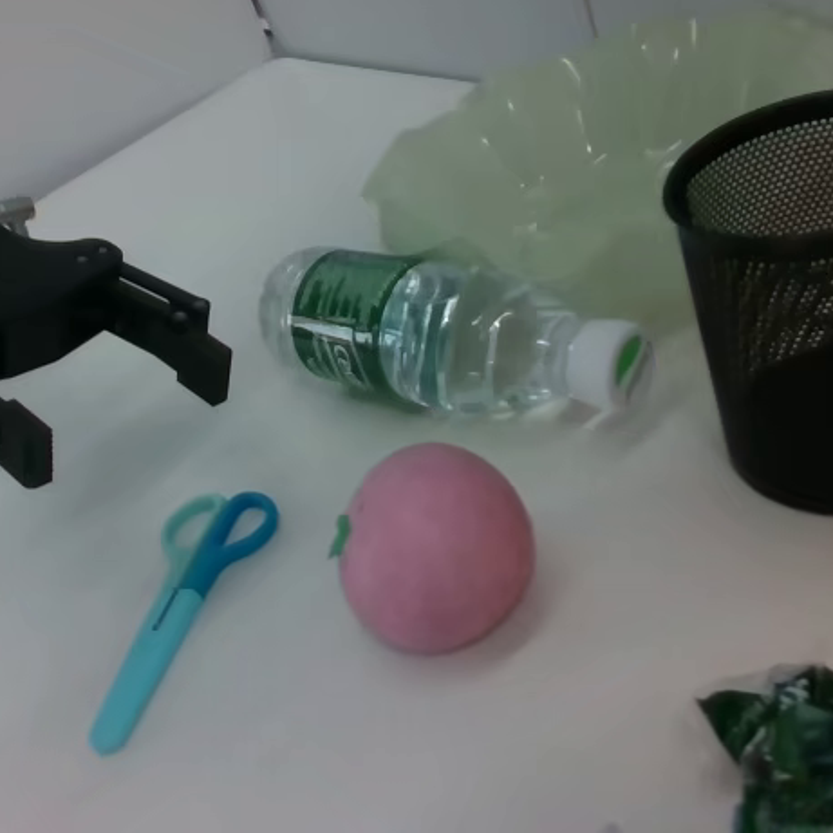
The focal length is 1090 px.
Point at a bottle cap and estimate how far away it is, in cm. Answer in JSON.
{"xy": [613, 358], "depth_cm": 37.8}
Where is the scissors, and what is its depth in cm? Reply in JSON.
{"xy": [194, 566], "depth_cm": 43.0}
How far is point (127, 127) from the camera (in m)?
0.916
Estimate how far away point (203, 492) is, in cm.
48.1
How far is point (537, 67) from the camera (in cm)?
56.9
